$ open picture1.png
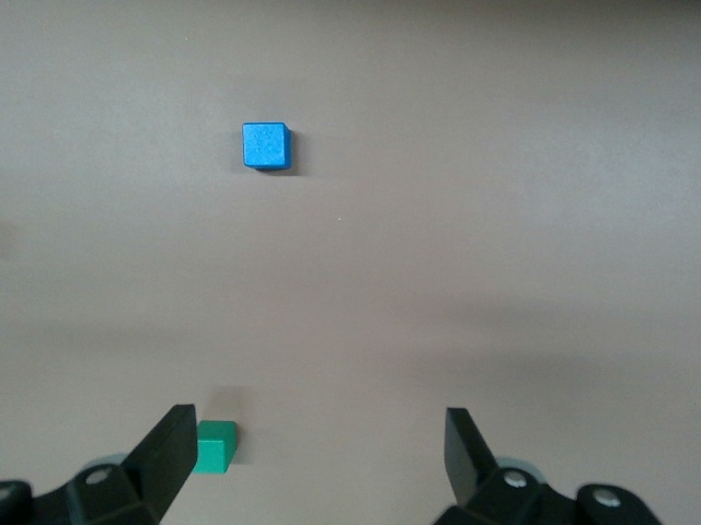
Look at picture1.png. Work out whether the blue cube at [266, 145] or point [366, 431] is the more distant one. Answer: Point [366, 431].
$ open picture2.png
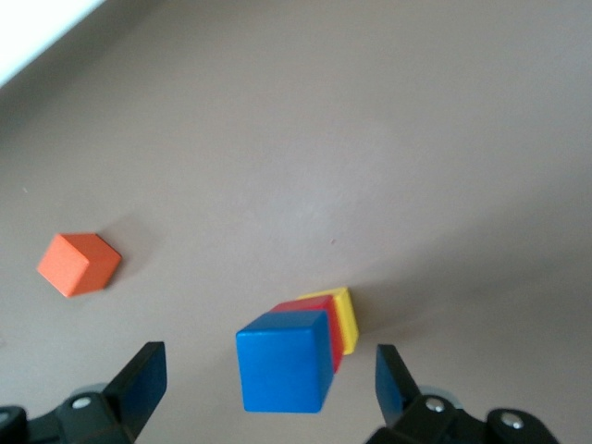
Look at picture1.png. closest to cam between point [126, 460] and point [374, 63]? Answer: Point [126, 460].
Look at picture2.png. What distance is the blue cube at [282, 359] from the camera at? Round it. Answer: Around 20 cm.
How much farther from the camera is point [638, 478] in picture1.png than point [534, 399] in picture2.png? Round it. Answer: 31 cm.
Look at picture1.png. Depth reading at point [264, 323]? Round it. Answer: Around 58 cm.
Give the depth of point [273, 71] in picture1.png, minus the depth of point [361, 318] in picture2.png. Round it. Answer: 19 cm.
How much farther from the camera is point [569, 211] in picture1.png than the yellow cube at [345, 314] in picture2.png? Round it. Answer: 26 cm.
